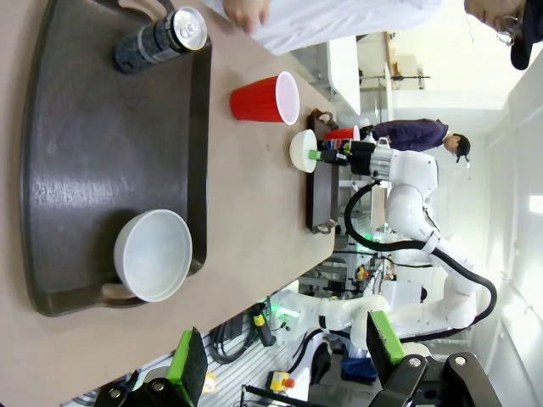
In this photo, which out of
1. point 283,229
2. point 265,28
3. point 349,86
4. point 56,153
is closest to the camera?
point 56,153

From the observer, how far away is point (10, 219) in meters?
0.231

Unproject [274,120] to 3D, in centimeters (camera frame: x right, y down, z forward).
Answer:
(1.7, -15.9, 53.0)

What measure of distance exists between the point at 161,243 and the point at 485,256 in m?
4.694

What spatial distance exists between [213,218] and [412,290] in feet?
11.486

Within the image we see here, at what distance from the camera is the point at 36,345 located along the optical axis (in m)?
0.259

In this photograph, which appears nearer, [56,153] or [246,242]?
[56,153]

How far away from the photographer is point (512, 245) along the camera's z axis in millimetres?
3004

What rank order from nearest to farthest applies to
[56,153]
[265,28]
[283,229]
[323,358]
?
[56,153] < [265,28] < [283,229] < [323,358]

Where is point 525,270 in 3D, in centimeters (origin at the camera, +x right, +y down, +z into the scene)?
(308.9, 72.0, 264.9)

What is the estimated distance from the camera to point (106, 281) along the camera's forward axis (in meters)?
0.349

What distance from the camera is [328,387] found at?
143.81 inches

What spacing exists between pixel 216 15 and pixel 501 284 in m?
4.370

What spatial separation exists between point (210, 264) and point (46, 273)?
0.302m

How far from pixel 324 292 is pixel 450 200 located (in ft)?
7.376

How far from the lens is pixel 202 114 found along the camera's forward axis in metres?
0.459

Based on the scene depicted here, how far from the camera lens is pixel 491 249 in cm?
349.3

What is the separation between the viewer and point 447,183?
3.764 m

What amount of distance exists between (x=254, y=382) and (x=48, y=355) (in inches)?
34.51

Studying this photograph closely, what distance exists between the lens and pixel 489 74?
302.3cm

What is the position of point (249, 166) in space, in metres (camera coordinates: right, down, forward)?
(-0.033, -0.090, 0.627)

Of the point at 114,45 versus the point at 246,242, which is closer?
the point at 114,45
